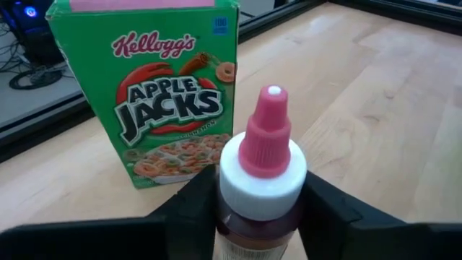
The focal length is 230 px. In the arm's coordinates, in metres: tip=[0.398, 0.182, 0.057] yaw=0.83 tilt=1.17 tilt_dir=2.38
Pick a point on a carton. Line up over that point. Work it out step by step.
Carton: pixel (173, 94)
Where the gripper would land: (243, 231)
Error right in the picture ≈ -0.041 m
Error up in the picture ≈ 0.033 m
Picture right, in the arm's axes = (cos(yaw), sin(yaw)) = (cos(0.83), sin(0.83)) = (0.675, 0.738)
Picture up, in the arm's axes = (-sin(yaw), cos(yaw)) = (-0.738, 0.675)
Move = error right · picture right + error up · picture up = -0.041 · (0.675, 0.738) + 0.033 · (-0.738, 0.675) = (-0.052, -0.008) m
Goal = tip + move = (0.398, 0.182) + (-0.052, -0.008) = (0.346, 0.174) m
Distance to move = √((-0.052)² + (-0.008)²) = 0.053 m
Already lined up (within 0.02 m)? 0.053 ≥ 0.02, so no
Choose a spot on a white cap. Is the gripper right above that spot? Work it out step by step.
White cap: pixel (261, 193)
Where the gripper would land: (243, 231)
Error right in the picture ≈ -0.002 m
Error up in the picture ≈ -0.029 m, after correcting for the viewing angle (in raw pixels, the point is above the landing spot)
Picture right, in the arm's axes = (cos(yaw), sin(yaw)) = (cos(0.83), sin(0.83)) = (0.675, 0.738)
Picture up, in the arm's axes = (-sin(yaw), cos(yaw)) = (-0.738, 0.675)
Move = error right · picture right + error up · picture up = -0.002 · (0.675, 0.738) + (-0.029) · (-0.738, 0.675) = (0.020, -0.021) m
Goal = tip + move = (0.398, 0.182) + (0.020, -0.021) = (0.418, 0.161) m
Distance to move = √(0.020² + (-0.021)²) = 0.029 m
Lined up (within 0.02 m)? 0.029 ≥ 0.02, so no
